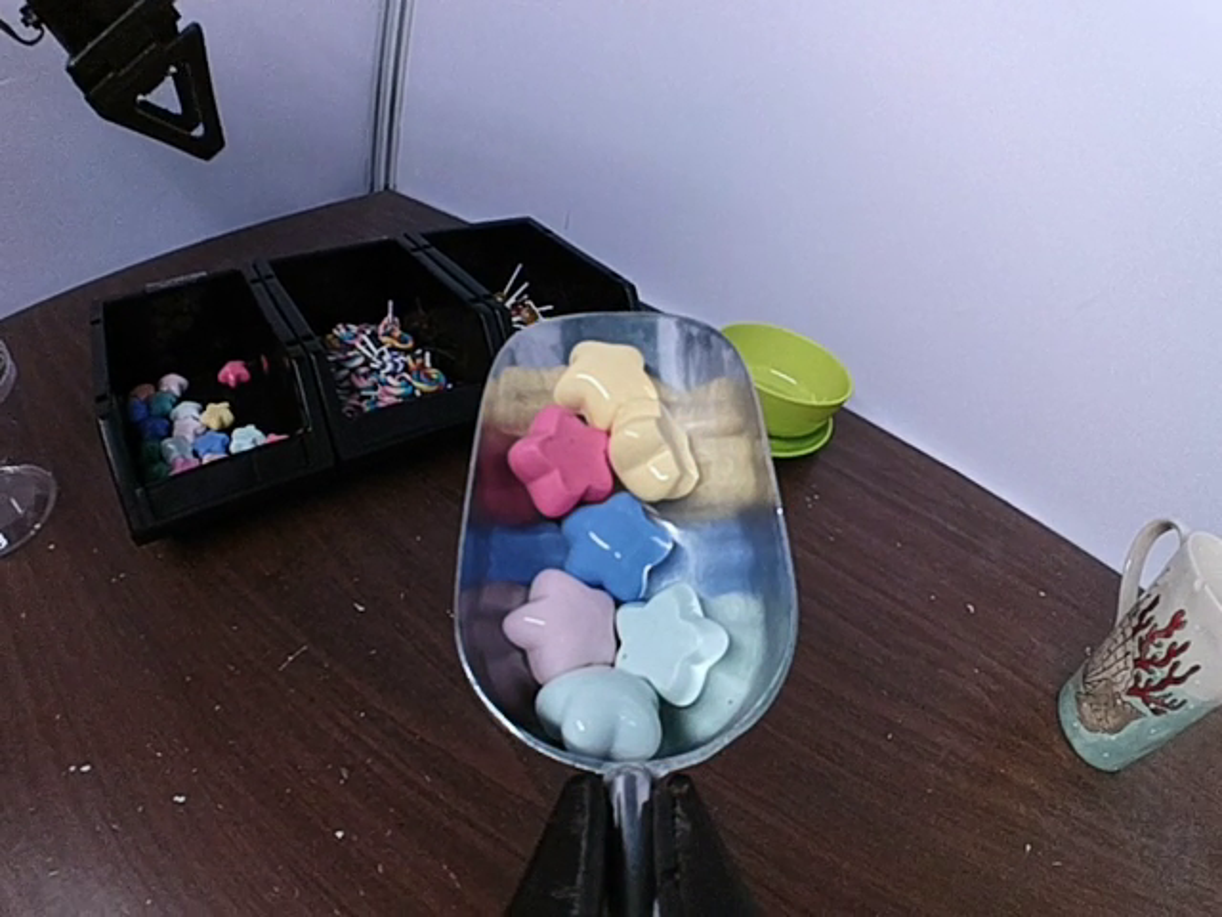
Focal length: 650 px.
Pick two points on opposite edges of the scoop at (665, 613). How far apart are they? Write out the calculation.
Real size ≈ 5.7 cm
Endpoints: (457, 613), (797, 613)
Size in pixels = 797 − 457 = 340 px
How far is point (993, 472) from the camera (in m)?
0.51
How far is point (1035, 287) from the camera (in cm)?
43.1
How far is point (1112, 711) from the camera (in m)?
0.28
